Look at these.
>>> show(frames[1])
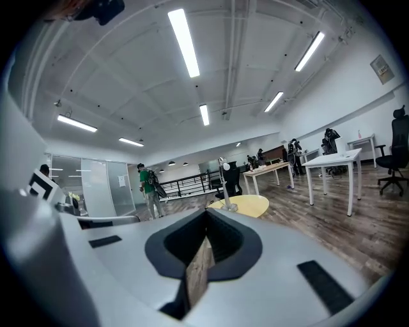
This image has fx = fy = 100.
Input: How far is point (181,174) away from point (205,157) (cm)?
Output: 183 centimeters
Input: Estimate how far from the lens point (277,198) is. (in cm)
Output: 197 centimeters
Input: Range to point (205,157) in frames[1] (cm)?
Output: 587 centimeters
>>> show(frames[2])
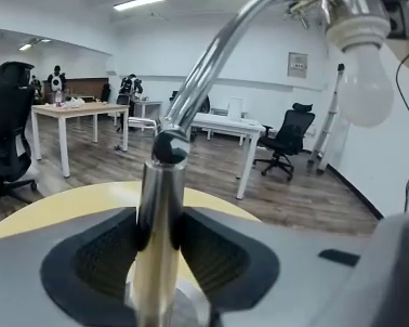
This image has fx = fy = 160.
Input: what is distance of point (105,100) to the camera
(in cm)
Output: 434 centimeters
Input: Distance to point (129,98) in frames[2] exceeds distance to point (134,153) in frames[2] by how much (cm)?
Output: 66 centimeters
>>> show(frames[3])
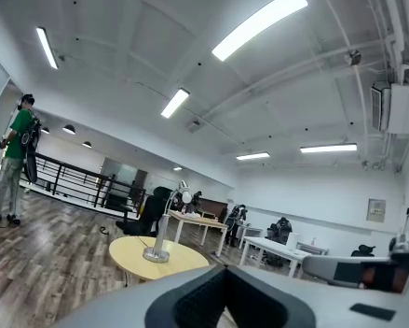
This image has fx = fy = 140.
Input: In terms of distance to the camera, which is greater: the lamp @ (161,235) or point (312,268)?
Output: The lamp @ (161,235)
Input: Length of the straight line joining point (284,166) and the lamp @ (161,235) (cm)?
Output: 491 centimeters
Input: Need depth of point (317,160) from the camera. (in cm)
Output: 351 centimeters
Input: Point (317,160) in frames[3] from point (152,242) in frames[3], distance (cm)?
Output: 465 centimeters
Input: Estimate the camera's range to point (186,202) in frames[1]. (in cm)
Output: 386 centimeters
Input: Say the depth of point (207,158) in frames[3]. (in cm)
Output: 554 centimeters
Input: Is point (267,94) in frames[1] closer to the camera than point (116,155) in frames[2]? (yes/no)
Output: No
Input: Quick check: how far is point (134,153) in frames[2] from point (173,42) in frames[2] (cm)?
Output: 318 centimeters
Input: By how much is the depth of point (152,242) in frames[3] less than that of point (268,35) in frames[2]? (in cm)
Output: 220 centimeters
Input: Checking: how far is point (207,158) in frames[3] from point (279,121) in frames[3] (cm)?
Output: 302 centimeters
